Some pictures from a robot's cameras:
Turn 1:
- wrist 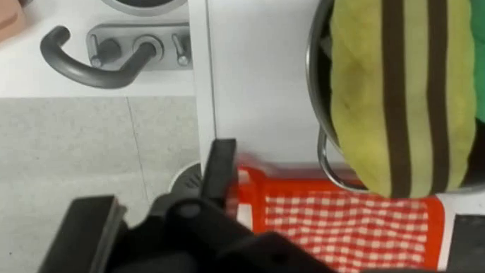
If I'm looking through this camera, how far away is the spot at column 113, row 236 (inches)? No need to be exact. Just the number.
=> 4
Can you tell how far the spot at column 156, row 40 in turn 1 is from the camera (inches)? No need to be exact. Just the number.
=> 25
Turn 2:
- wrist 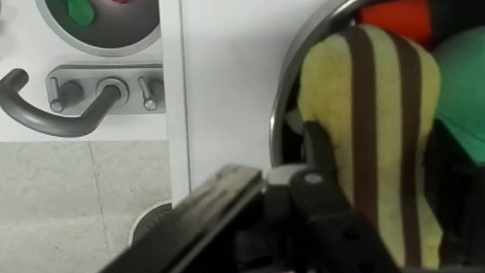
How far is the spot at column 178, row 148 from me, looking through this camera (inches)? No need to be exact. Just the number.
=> 10
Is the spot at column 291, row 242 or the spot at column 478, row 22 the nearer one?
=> spot at column 291, row 242
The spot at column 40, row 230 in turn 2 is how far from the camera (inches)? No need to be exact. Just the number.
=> 50
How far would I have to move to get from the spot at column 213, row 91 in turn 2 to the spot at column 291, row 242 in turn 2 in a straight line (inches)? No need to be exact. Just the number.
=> 5
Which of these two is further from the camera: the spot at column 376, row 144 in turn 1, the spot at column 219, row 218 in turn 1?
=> spot at column 376, row 144 in turn 1
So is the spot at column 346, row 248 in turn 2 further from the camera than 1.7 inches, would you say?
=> yep
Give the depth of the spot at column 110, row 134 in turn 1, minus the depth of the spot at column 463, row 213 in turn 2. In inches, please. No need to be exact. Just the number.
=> 44
